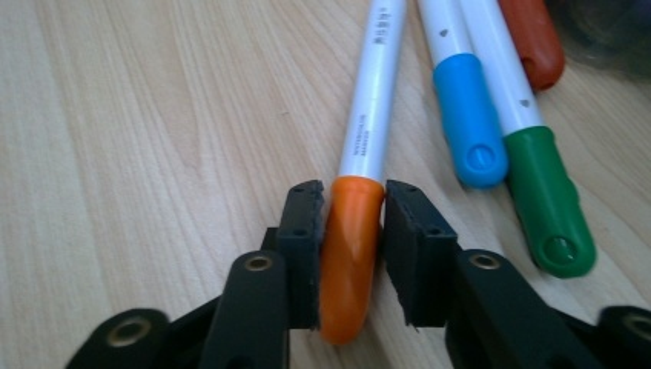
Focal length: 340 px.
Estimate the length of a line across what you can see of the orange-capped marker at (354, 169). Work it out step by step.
Actual span: about 1.2 cm
Edges: (339, 167), (382, 174)
Span in the image = sqrt((382 - 339)^2 + (174 - 167)^2) = 44 px
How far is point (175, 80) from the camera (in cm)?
13.4
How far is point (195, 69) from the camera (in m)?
0.135
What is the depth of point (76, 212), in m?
0.115
